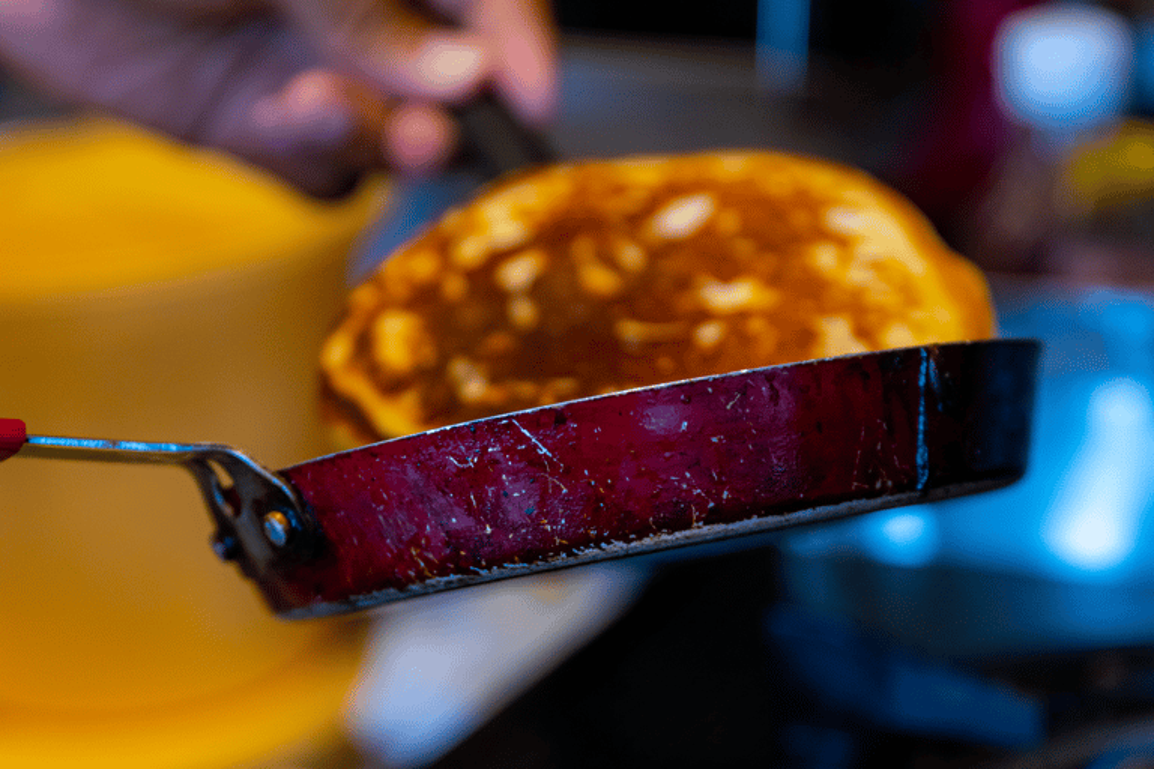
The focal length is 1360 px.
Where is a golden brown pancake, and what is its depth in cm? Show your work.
Position in the image: (637, 287)
Opposite edges: (331, 337), (971, 265)
Size in the image = √((971 - 331)² + (337 - 265)²) = 644 px
Physical size ≈ 12.0 cm
Distance = focal length · physical size / size in the image = 1360 · 12.0 / 644 = 25.3 cm
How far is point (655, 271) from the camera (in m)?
0.255
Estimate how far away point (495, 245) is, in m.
0.265
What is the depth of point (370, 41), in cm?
34.1
